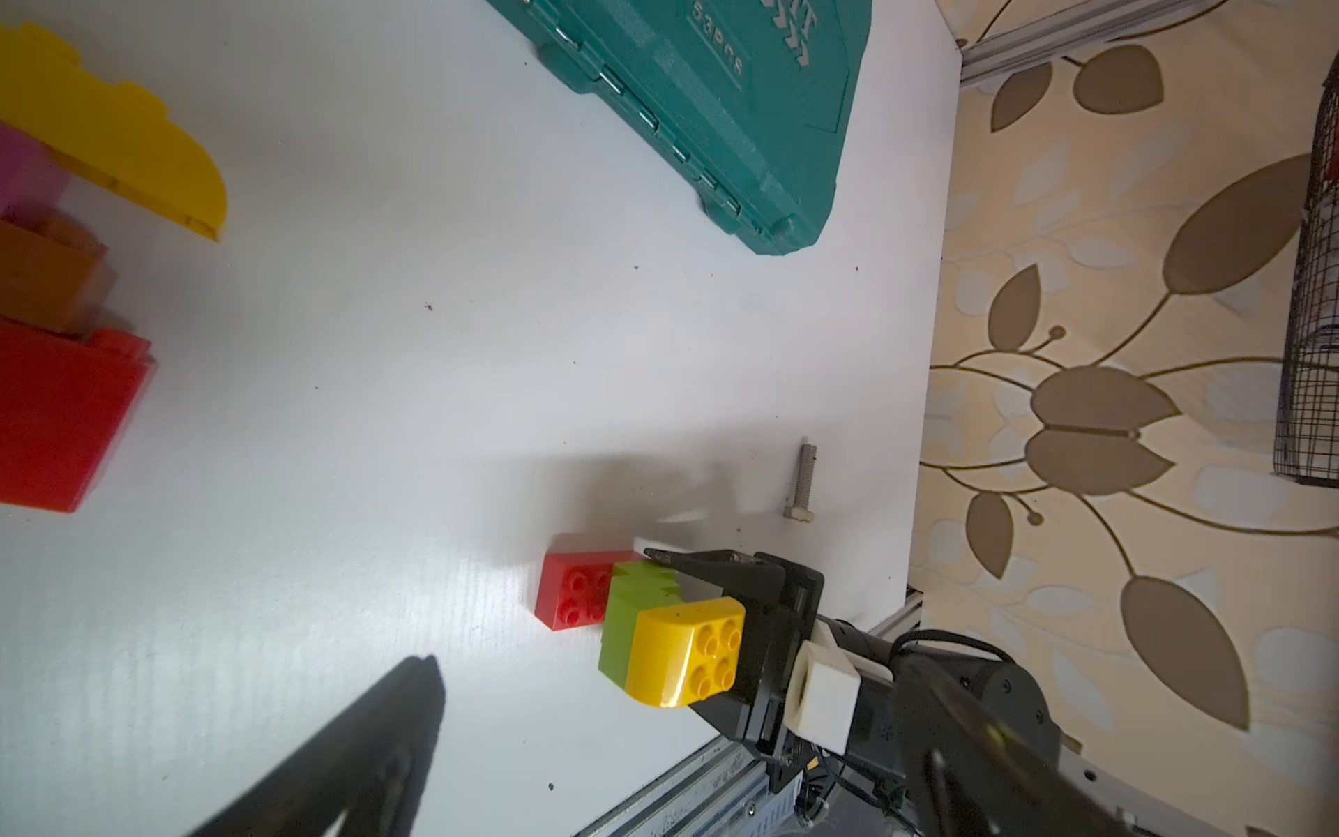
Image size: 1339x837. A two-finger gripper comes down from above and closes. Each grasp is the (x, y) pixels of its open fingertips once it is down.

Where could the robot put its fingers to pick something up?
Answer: [[784, 532], [810, 429]]

